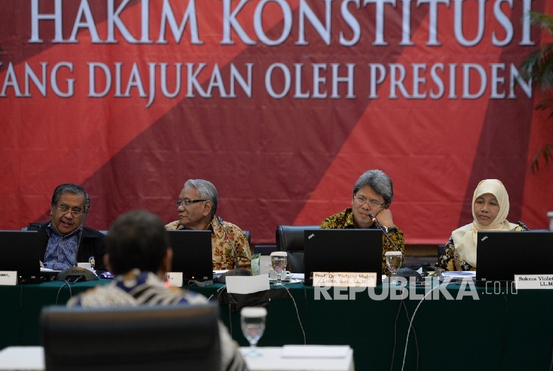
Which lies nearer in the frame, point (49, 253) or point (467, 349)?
point (467, 349)

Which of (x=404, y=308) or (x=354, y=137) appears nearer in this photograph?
(x=404, y=308)

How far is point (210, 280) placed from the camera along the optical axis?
582cm

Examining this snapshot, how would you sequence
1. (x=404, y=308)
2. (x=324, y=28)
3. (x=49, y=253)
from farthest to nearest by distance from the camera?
(x=324, y=28) → (x=49, y=253) → (x=404, y=308)

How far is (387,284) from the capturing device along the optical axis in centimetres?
581

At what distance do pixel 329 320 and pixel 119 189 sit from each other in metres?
4.62

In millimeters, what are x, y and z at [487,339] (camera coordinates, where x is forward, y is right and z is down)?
(5685, 848, 618)

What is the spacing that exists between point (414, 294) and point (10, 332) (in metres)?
1.66

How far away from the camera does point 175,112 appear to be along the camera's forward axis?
10.0 m

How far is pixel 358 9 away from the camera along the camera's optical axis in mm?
9902

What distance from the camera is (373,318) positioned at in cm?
570

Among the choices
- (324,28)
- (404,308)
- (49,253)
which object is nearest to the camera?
(404,308)

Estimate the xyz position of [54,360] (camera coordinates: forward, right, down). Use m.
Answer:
(2.56, -0.40, 0.32)

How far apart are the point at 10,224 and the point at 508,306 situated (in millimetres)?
5310

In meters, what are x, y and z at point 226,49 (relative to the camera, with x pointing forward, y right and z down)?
(9.96, -0.35, -0.96)

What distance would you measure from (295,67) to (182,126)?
35.3 inches

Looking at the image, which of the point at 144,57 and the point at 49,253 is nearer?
the point at 49,253

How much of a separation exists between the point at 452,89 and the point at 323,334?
459 cm

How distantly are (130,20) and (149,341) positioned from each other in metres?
7.58

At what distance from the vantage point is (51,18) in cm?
1000

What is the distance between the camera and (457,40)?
32.6 ft

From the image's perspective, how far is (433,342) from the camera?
18.7ft

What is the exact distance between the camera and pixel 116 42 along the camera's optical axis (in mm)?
9998
